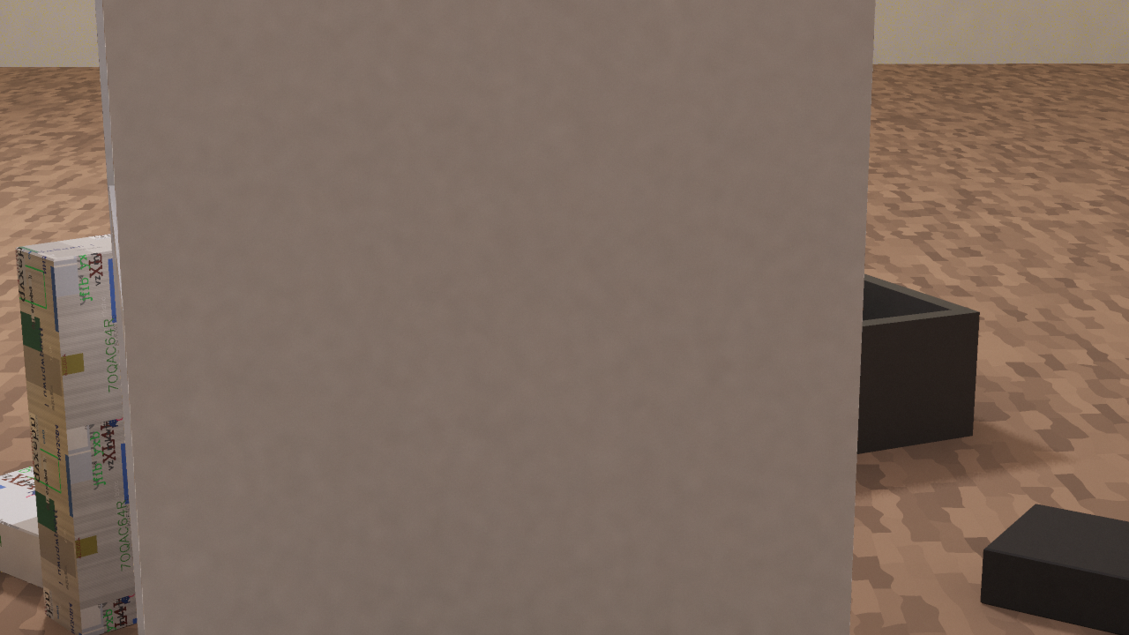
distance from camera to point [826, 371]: 41 cm.
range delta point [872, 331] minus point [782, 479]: 52 cm.
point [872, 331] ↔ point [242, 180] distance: 63 cm.
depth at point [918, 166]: 202 cm.
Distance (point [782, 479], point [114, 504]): 39 cm.
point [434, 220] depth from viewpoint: 37 cm.
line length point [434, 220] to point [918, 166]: 171 cm.
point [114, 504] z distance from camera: 71 cm.
